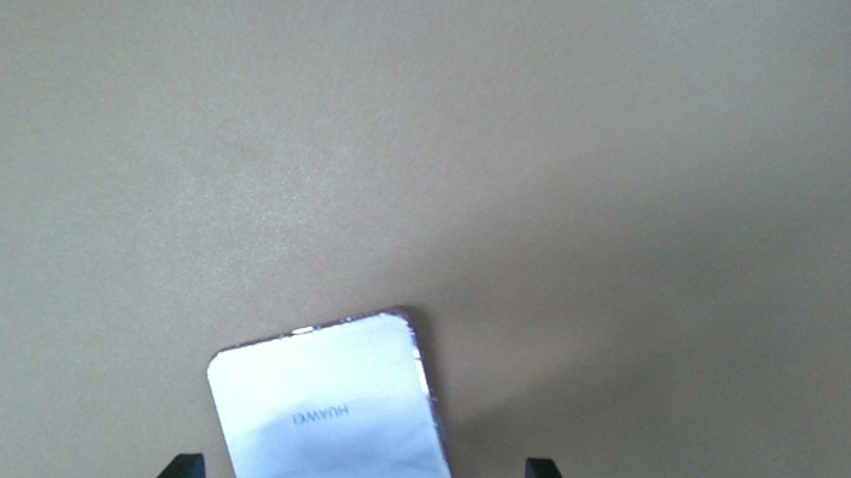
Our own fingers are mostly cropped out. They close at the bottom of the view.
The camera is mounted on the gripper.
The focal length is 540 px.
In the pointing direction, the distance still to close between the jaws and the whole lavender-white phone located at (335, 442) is 3cm.
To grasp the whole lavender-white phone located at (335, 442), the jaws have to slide left.
